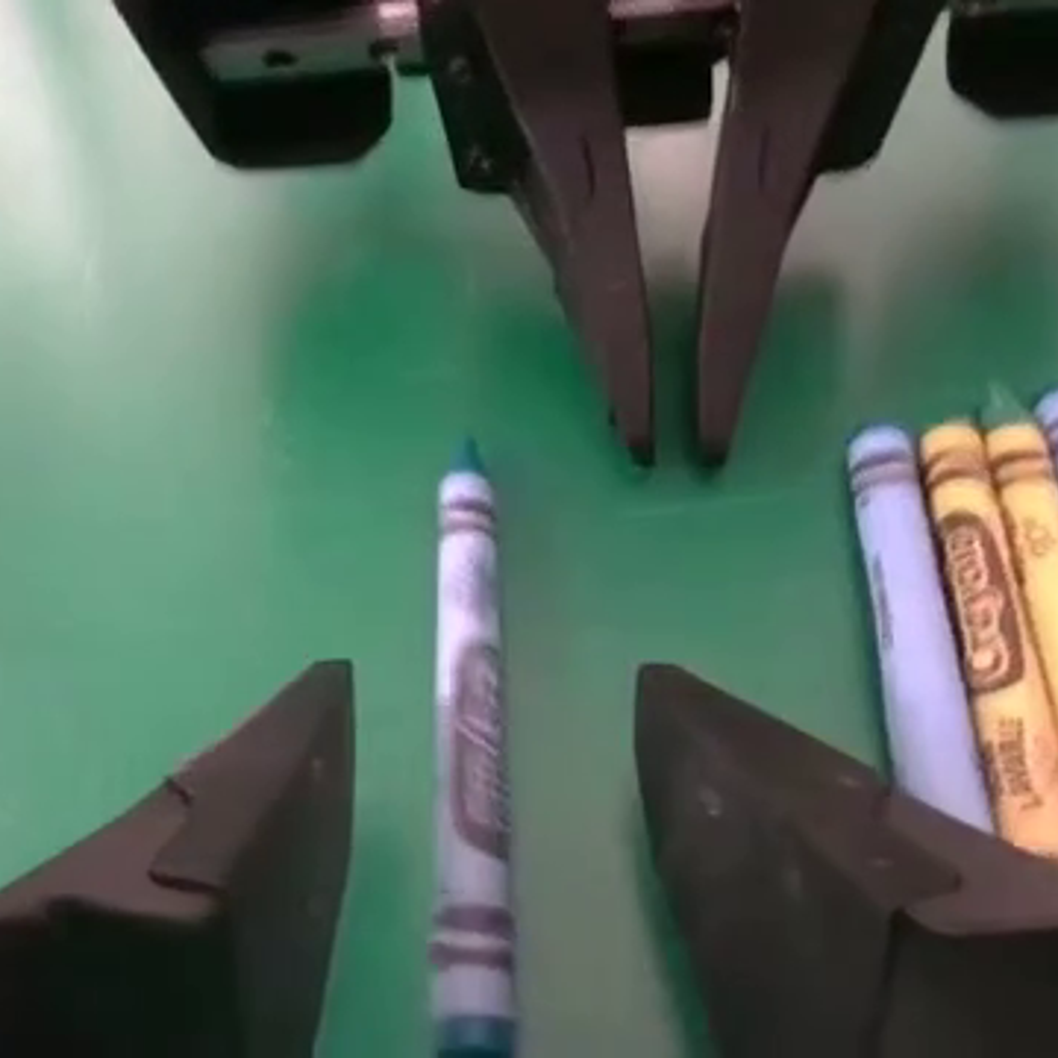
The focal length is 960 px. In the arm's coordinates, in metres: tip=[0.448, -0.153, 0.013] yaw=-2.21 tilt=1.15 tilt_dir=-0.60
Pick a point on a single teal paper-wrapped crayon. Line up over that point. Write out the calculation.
Single teal paper-wrapped crayon: at (465, 771)
Going straight down, the gripper lands at: (500, 740)
Offset right in the image: about -0.004 m
Offset up in the image: about -0.004 m
Image right, in the arm's axes = (cos(yaw), sin(yaw)) = (cos(-2.21), sin(-2.21)) = (-0.597, -0.803)
Image up, in the arm's axes = (-sin(yaw), cos(yaw)) = (0.803, -0.597)
Move = offset right * image right + offset up * image up = -0.004 * (-0.597, -0.803) + (-0.004) * (0.803, -0.597) = (-0.001, 0.006) m
New position = tip + move = (0.448, -0.153) + (-0.001, 0.006) = (0.447, -0.147) m
Distance to move = sqrt((-0.001)^2 + 0.006^2) = 0.006 m
Lined up before moving (within 0.02 m)? 0.006 < 0.02, so yes
